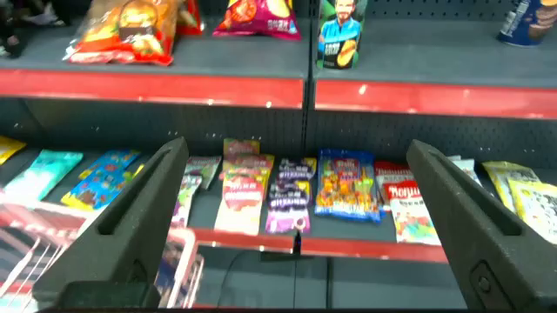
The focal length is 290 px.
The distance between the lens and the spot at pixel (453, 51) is 47.0 cm.
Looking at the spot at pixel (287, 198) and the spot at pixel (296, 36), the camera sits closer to the spot at pixel (296, 36).
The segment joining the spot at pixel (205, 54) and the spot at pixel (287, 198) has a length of 41.6 cm.
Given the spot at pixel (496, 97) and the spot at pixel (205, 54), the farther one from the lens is the spot at pixel (205, 54).
